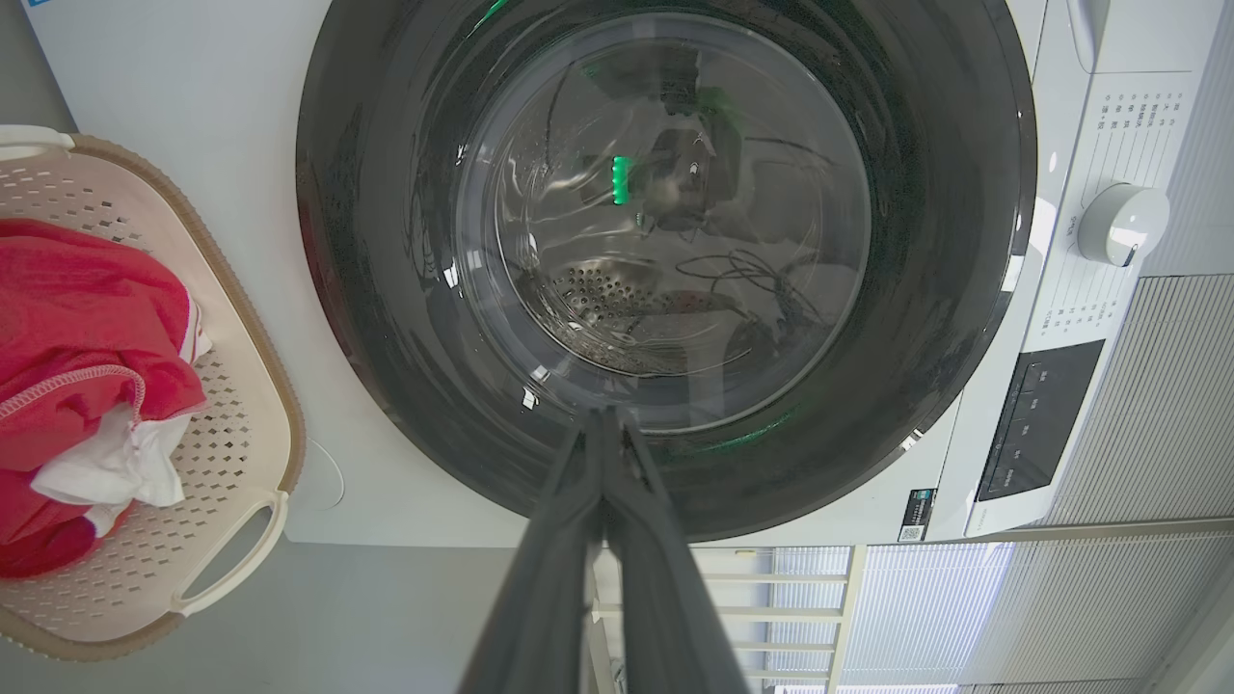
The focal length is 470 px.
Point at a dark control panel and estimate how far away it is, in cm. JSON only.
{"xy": [1036, 423], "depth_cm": 36.2}
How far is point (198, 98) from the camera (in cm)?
29.9
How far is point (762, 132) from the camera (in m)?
0.308
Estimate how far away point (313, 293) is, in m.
0.360
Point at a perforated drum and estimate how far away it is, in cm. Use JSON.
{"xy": [617, 298], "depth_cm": 37.6}
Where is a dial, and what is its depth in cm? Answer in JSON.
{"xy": [1124, 223], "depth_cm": 27.8}
